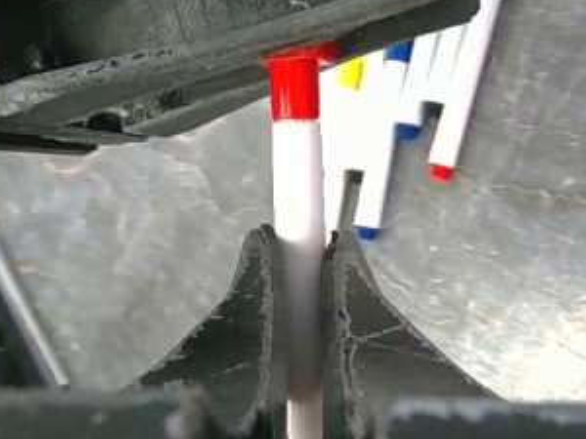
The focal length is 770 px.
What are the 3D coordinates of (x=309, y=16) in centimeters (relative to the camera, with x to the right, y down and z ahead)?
(0.3, -3.3, 12.2)

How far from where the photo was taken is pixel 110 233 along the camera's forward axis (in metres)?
0.406

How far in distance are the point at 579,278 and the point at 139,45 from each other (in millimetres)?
173

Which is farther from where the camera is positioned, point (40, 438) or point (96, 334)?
point (96, 334)

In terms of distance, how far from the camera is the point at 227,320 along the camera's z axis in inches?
3.90

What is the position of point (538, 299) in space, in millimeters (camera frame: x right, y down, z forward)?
(82, 27, 254)

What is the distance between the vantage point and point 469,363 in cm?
26.5

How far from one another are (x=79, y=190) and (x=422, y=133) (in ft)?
0.716

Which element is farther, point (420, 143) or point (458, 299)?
point (420, 143)

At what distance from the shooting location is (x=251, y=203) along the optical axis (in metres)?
0.345

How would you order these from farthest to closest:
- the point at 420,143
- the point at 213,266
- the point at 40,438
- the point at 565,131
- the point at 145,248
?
the point at 145,248
the point at 213,266
the point at 420,143
the point at 565,131
the point at 40,438

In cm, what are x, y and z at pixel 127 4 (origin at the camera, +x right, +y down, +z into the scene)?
(-2.9, -3.7, 13.1)

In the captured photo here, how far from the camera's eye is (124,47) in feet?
0.432

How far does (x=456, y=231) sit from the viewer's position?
0.909 ft

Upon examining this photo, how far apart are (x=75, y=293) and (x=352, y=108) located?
196mm

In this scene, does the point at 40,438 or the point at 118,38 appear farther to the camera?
the point at 118,38

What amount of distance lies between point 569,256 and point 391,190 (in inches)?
2.97

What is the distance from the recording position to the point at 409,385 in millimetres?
78

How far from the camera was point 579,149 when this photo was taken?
253mm

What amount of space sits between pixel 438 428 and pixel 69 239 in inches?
16.31

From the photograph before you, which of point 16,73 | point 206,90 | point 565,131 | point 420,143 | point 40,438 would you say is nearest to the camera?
point 40,438

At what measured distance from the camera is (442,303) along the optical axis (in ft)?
0.904

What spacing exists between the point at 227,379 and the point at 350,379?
0.50 inches
